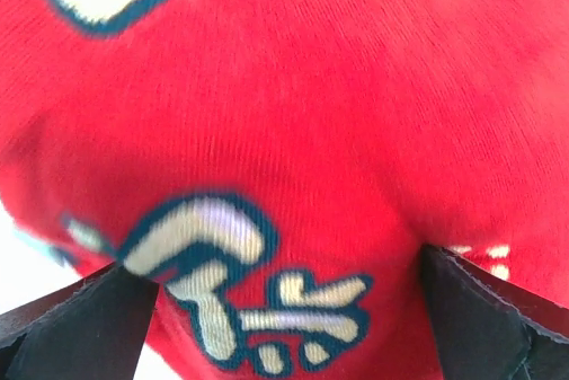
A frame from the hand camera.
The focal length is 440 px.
Left or right of the claw is the gold character seen at column 229, row 275? -> left
What's the range from the camera to the gold character seen at column 229, row 275 in cm? -> 13.3
